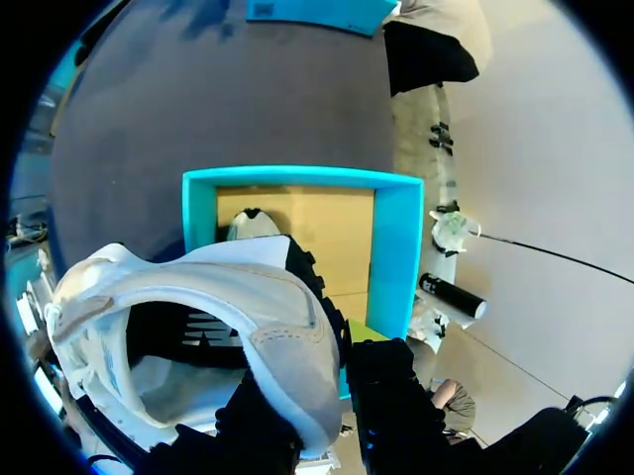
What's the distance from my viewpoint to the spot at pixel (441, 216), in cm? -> I'd estimate 138.6 centimetres.
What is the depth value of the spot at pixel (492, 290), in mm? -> Roughly 1095 millimetres.
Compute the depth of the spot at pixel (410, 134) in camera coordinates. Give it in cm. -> Estimated at 124.1 centimetres.
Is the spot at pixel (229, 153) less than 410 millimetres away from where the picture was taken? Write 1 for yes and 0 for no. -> 1
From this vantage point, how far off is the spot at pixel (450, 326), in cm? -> About 154.8 centimetres from the camera.
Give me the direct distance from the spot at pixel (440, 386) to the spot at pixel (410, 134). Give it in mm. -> It comes to 1638 millimetres.
